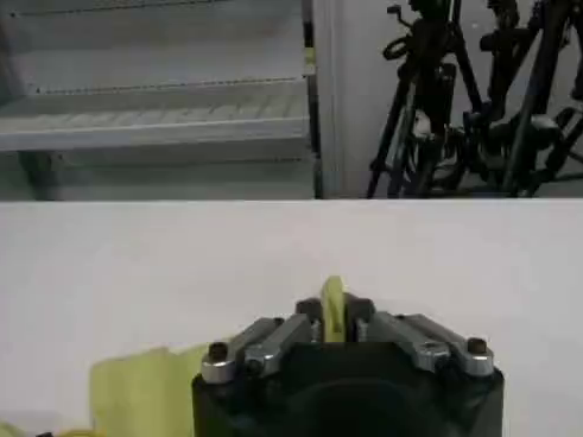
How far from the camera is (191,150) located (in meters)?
1.250

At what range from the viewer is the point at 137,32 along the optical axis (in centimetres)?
112.9

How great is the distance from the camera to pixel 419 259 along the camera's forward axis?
0.837 ft

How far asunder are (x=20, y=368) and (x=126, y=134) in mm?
735

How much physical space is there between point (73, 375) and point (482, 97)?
1.149 meters

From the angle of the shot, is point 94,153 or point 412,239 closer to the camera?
point 412,239

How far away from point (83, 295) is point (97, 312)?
0.082 feet

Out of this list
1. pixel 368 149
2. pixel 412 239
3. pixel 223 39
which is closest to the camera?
pixel 412 239

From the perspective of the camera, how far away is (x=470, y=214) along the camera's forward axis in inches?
11.67

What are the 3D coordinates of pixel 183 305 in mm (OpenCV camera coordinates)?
(-65, 53, 244)

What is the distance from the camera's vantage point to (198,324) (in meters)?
0.228

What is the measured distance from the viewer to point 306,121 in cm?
79.3

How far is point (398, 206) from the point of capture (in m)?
0.321

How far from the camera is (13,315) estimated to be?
10.00 inches

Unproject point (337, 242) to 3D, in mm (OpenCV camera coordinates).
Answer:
(34, 18, 283)

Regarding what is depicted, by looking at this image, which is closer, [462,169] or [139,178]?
[462,169]

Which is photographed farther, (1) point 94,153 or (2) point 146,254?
(1) point 94,153

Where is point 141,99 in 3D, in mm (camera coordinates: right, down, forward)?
(-400, -320, 1097)

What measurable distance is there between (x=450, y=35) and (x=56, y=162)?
4.050 feet

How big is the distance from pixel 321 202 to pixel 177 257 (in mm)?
126

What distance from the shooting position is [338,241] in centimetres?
28.5

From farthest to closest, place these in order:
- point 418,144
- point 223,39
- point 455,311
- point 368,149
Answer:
1. point 368,149
2. point 223,39
3. point 418,144
4. point 455,311

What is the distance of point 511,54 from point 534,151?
0.245 metres
